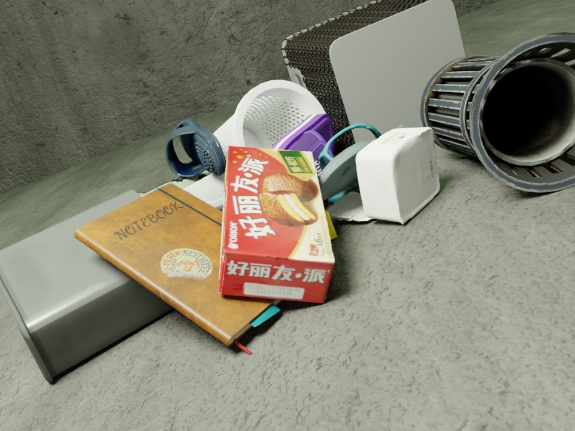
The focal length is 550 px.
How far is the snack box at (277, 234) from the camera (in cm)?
64.5
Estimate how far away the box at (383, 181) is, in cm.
72.9
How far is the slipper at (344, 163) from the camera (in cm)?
79.5
